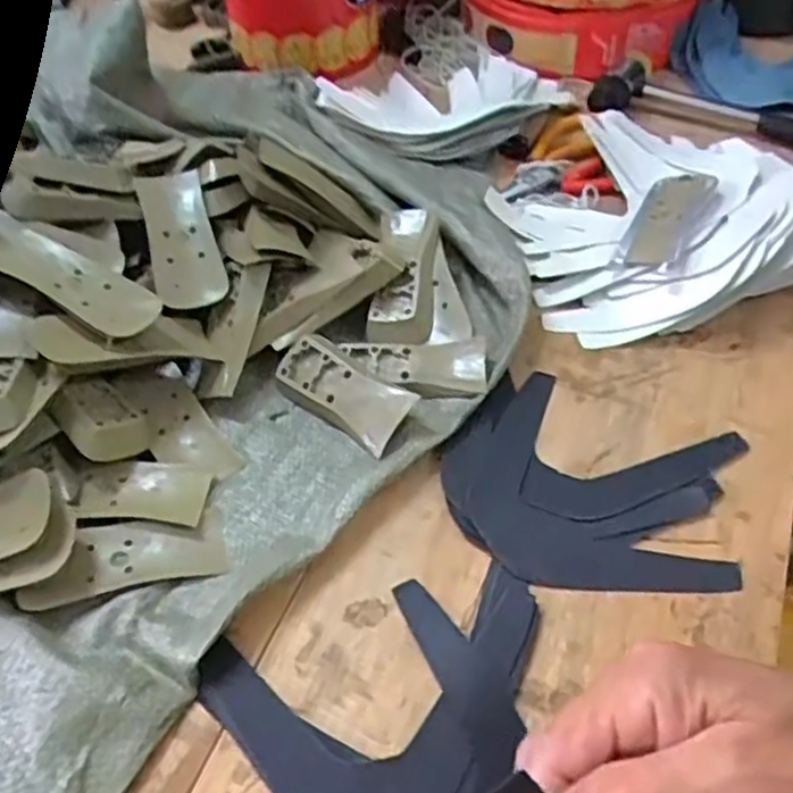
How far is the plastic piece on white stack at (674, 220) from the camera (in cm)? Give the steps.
Edge pixels: (695, 174), (636, 265)
True size ≈ 7.9 cm
Size in the image = √((695 - 636)² + (265 - 174)²) = 108 px
Focal length ≈ 780 px
Distance = focal length · true size / size in the image = 780 · 7.9 / 108 = 57.1 cm
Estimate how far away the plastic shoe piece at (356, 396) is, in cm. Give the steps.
Edge pixels: (286, 352), (398, 427)
True size ≈ 8.4 cm
Size in the image = √((398 - 286)² + (427 - 352)²) = 135 px
Distance = focal length · true size / size in the image = 780 · 8.4 / 135 = 48.5 cm
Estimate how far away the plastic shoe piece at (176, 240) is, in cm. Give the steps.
Edge pixels: (169, 175), (197, 308)
True size ≈ 8.9 cm
Size in the image = √((197 - 169)² + (308 - 175)²) = 136 px
Distance = focal length · true size / size in the image = 780 · 8.9 / 136 = 51.0 cm
